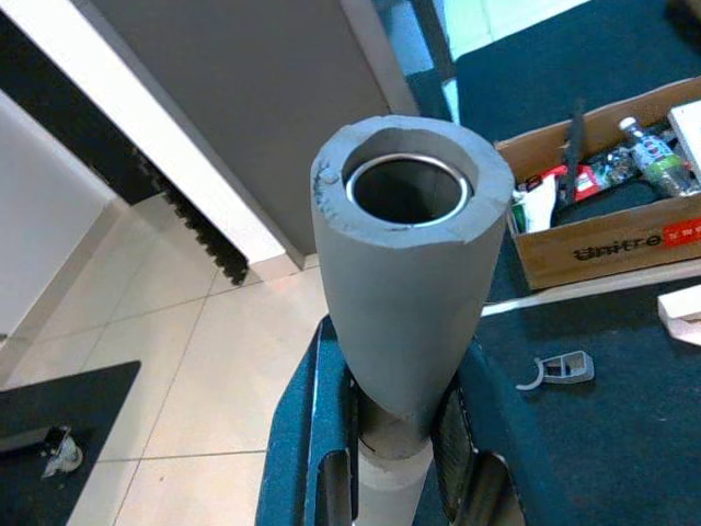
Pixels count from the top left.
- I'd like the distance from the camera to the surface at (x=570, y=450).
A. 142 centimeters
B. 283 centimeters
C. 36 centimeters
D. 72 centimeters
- D
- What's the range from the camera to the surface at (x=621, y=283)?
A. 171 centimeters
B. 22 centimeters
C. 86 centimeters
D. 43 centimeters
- C
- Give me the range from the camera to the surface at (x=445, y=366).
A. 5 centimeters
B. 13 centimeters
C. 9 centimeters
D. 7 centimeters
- D
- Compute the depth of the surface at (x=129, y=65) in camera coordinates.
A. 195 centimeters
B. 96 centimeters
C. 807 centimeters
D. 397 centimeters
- B
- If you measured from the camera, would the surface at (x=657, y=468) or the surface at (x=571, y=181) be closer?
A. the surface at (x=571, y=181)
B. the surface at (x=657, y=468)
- B
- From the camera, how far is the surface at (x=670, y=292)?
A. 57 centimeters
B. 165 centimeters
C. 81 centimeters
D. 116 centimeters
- C
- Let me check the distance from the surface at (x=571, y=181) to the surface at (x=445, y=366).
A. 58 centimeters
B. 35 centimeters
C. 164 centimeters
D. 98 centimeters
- D
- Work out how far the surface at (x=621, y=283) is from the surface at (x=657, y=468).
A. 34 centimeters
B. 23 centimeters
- A
